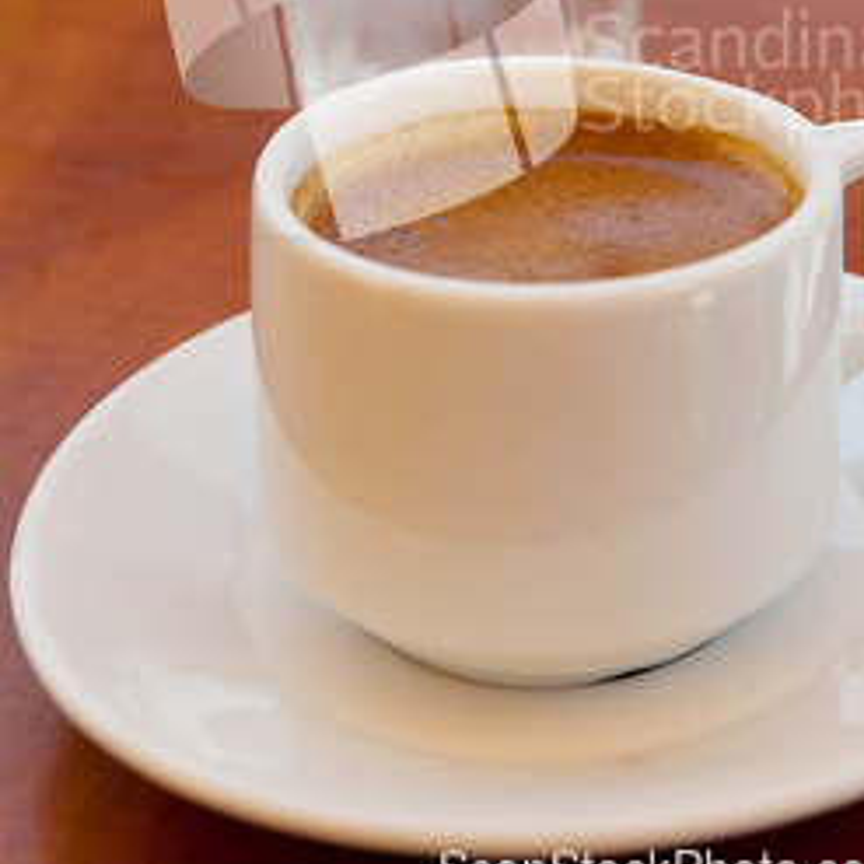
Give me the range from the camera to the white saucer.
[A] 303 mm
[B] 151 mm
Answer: [A] 303 mm
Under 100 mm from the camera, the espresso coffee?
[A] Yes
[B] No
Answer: [B] No
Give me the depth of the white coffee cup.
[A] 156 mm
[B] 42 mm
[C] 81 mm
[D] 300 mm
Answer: [D] 300 mm
